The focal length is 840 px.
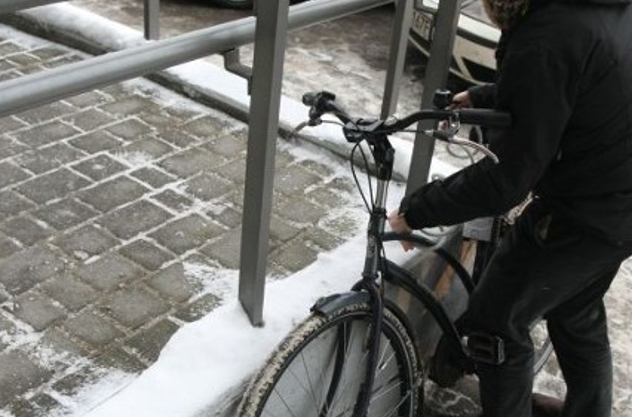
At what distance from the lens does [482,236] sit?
119 inches

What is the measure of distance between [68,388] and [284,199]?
4.27 ft

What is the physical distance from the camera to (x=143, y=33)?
452 cm

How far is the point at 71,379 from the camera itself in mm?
2477

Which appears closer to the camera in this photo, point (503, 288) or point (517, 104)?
point (517, 104)

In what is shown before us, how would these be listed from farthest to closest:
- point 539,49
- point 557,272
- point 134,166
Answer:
point 134,166 → point 557,272 → point 539,49

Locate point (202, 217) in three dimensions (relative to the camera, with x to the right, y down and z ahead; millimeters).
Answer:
(-433, 34, 3302)

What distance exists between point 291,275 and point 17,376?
0.88 m

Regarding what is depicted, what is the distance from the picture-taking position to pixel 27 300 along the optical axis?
278 cm

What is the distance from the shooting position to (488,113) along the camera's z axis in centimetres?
221

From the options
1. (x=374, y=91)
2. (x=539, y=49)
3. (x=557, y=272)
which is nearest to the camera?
(x=539, y=49)

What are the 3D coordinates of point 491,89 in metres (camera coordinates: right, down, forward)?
(0.57, -0.39, 2.71)

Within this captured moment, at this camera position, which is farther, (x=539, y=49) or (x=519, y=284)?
(x=519, y=284)

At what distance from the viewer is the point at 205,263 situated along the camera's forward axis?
3035 millimetres

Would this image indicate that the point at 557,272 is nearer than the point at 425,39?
Yes

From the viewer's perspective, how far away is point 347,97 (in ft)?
19.5

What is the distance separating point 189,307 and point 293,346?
0.67m

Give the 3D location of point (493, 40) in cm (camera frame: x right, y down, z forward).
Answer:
(121, -115, 569)

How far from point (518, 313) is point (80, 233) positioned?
159 centimetres

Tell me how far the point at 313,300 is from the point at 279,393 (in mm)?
331

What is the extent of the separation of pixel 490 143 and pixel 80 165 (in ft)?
6.14

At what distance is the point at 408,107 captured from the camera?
20.7 feet

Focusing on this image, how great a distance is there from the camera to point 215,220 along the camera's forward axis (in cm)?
329
